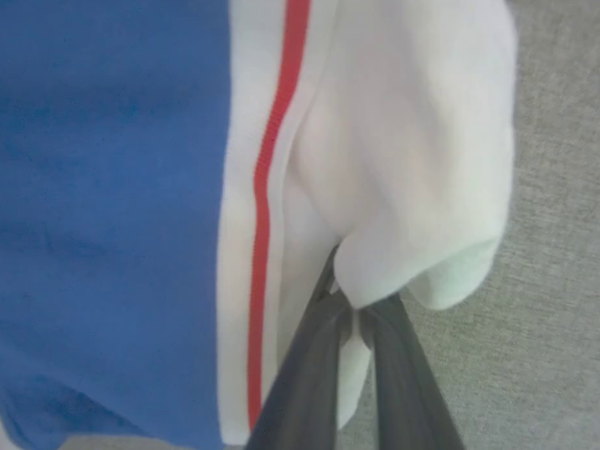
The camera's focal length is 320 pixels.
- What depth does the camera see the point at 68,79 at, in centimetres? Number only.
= 8.7
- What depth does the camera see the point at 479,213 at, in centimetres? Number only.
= 7.5
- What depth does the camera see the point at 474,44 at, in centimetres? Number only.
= 6.9
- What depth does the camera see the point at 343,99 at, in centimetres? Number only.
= 8.3
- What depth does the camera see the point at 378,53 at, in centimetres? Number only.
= 7.6
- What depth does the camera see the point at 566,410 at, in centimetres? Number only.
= 9.5
